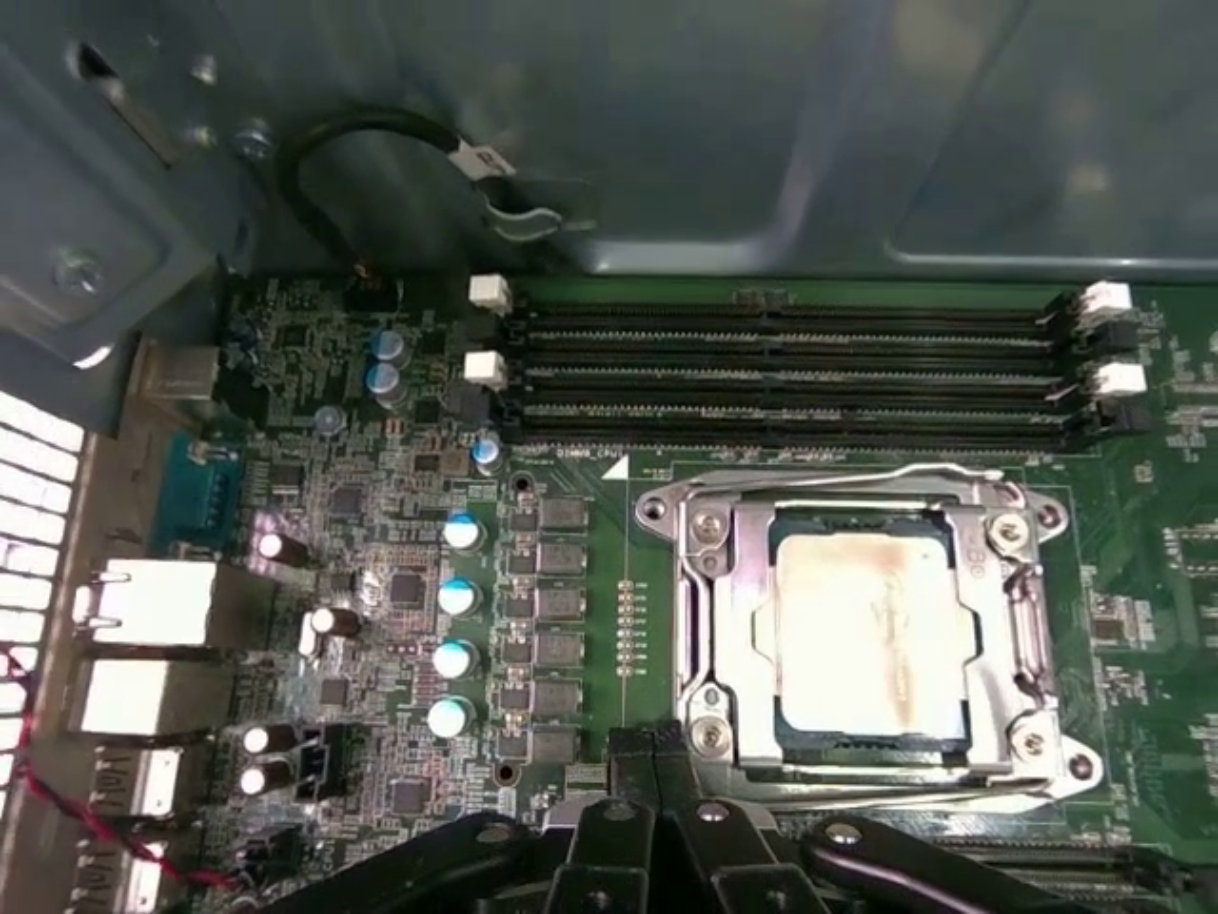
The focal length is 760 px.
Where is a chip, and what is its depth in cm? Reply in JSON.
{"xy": [560, 513], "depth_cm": 17.6}
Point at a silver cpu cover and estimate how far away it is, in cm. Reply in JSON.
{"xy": [864, 661], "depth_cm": 16.4}
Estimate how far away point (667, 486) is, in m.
0.18
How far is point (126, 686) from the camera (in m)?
0.15
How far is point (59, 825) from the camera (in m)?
0.14
